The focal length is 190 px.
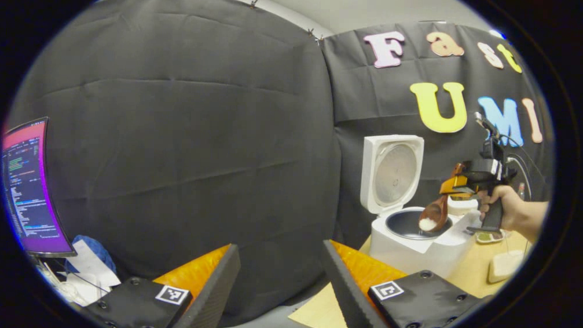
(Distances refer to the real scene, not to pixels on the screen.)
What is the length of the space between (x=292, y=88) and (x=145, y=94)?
30.13 inches

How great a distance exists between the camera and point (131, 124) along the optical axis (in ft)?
1.474

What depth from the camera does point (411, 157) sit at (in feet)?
1.709

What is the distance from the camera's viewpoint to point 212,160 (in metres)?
0.673

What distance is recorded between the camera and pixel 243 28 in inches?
29.55

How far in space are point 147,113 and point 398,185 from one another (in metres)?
0.925

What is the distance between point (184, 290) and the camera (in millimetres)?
66

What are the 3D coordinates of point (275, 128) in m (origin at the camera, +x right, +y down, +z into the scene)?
(-0.076, -0.200, 0.892)

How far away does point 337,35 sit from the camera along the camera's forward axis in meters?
1.122

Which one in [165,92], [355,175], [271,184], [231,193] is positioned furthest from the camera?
[355,175]

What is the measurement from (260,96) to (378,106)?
2.356 ft

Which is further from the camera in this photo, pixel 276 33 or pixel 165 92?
pixel 276 33

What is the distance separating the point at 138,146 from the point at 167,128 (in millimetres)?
133

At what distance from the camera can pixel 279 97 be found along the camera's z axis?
35.99 inches

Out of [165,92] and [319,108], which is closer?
[165,92]

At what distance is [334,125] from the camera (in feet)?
4.014

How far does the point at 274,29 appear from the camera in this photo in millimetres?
907

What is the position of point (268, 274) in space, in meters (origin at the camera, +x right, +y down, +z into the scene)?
(-0.109, 0.683, 0.835)

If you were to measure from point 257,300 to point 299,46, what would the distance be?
6.106 ft

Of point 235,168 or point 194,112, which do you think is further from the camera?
point 235,168

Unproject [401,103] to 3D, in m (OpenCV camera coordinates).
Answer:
(0.666, -0.406, 0.908)

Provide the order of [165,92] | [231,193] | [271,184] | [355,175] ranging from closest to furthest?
[165,92], [231,193], [271,184], [355,175]

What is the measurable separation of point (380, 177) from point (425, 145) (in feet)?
1.993
